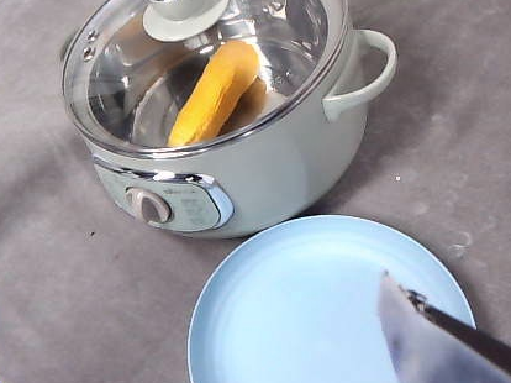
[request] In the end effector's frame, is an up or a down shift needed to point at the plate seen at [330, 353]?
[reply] Down.
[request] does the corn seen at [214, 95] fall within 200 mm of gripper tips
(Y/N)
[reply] N.
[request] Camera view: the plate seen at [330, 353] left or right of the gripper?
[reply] Right.
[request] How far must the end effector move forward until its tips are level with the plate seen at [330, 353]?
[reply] ~217 mm.
